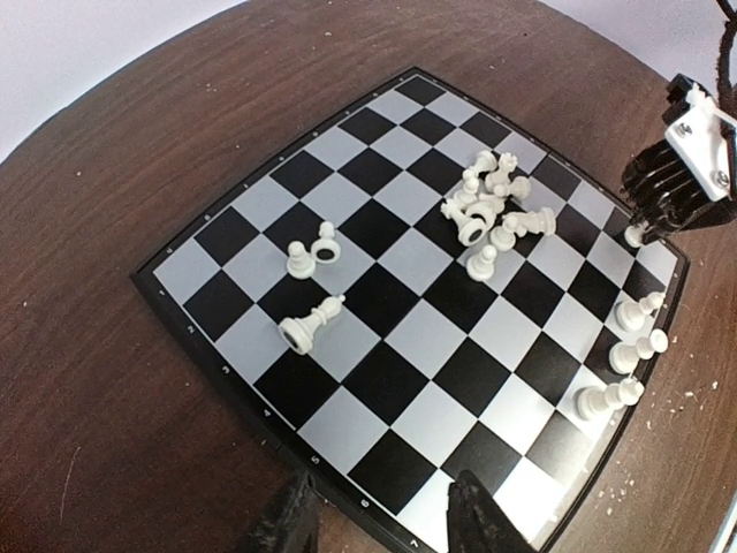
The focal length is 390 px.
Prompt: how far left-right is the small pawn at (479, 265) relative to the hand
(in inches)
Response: 2.1 inches right, approximately.

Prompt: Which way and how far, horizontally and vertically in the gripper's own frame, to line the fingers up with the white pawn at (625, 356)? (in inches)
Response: It's 5.4 inches right and 1.0 inches down in the gripper's frame.

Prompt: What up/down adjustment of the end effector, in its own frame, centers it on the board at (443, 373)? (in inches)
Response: The up/down offset of the board at (443, 373) from the tool axis, in the gripper's own frame, is 1.3 inches down.

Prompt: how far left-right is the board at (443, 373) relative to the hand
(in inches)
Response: 1.2 inches right, approximately.

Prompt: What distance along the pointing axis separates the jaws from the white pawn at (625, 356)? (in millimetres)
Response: About 94 millimetres.

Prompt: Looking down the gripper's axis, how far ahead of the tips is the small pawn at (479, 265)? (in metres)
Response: I'd say 0.135 metres.

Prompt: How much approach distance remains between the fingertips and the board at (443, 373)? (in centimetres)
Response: Estimated 9.5 centimetres.

